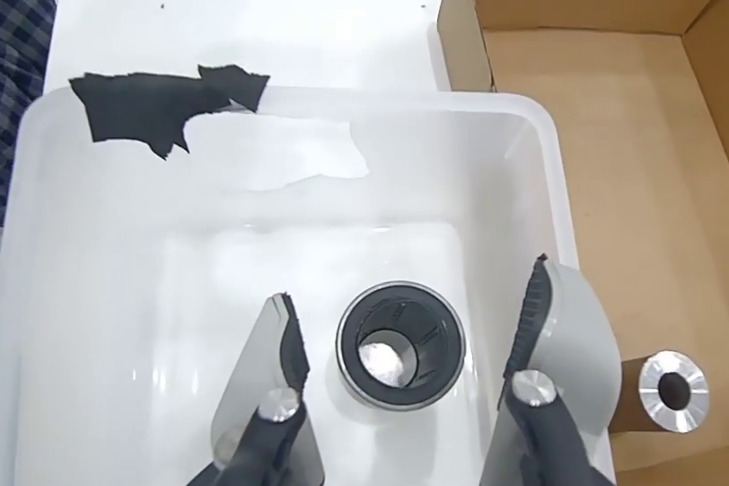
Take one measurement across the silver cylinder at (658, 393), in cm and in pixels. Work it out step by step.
Actual size ≈ 3.7 cm
Edge pixels: (658, 351), (658, 431)
Size in pixels = 431 − 351 = 80 px
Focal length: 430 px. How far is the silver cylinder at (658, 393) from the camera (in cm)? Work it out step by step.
Distance from the camera = focal length × actual size / size in pixels = 430 × 3.7 / 80 = 19.9 cm
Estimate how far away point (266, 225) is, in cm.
23.9
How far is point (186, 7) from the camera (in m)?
0.277
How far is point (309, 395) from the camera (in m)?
0.222
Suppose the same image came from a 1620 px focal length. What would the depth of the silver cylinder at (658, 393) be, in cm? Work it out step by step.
Distance from the camera = focal length × actual size / size in pixels = 1620 × 3.7 / 80 = 74.9 cm
